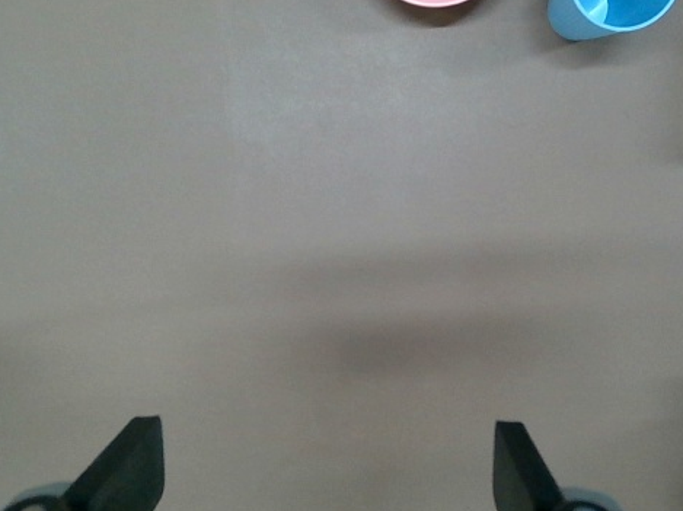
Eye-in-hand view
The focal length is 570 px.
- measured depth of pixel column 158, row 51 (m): 0.526
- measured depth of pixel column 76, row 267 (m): 0.571
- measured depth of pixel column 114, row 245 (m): 0.563
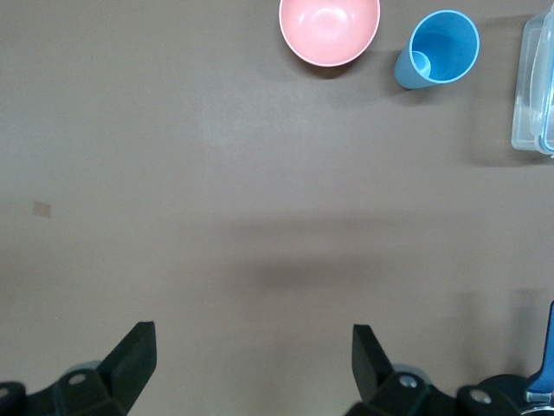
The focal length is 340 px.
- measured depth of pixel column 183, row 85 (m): 0.514
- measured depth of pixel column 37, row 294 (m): 0.577
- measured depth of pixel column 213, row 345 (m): 0.580
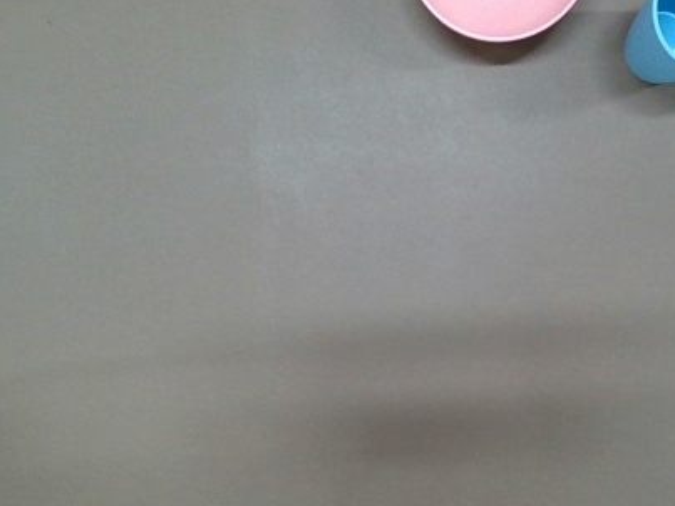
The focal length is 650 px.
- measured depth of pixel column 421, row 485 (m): 0.545
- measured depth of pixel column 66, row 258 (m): 0.573
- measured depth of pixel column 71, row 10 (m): 0.558
